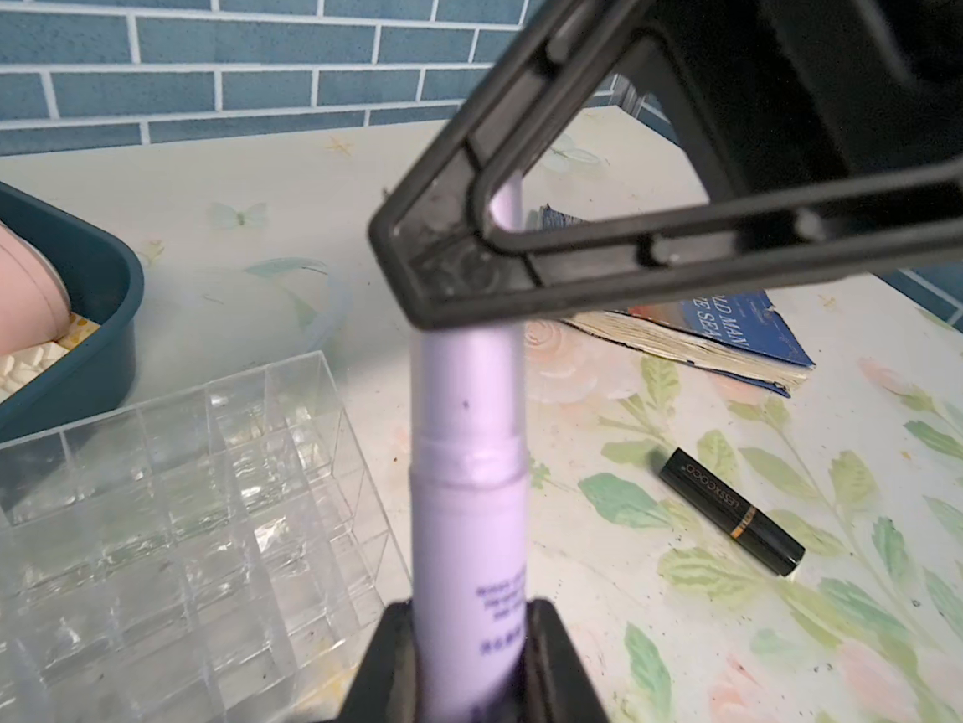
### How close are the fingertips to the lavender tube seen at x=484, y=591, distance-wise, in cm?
about 3.3 cm

